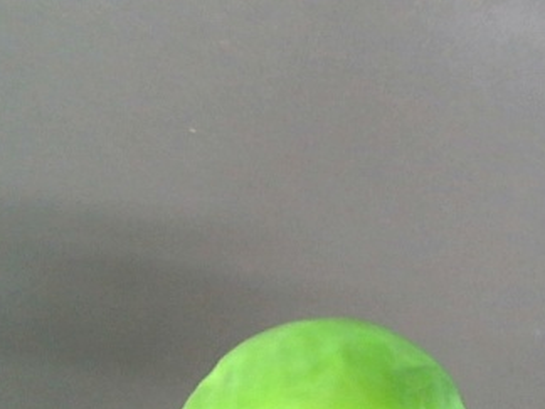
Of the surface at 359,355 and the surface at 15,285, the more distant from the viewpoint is the surface at 15,285.
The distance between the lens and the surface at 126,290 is 49.7 centimeters.
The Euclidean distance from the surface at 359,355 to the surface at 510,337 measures 37.5 centimeters.
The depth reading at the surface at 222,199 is 47.5 centimeters.
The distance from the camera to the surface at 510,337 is 46.8 centimeters.
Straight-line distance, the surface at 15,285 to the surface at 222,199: 17.1 centimeters.
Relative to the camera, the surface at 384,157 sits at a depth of 45.5 centimeters.
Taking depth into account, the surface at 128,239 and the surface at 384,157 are 19.5 centimeters apart.
